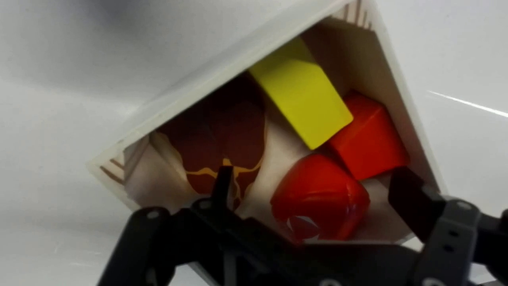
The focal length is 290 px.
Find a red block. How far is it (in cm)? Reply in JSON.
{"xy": [371, 138], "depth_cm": 15.6}
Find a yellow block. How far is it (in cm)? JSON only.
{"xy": [301, 95], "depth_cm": 15.0}
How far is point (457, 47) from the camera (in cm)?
18.6
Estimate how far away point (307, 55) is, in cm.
14.3
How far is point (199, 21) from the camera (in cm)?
16.0
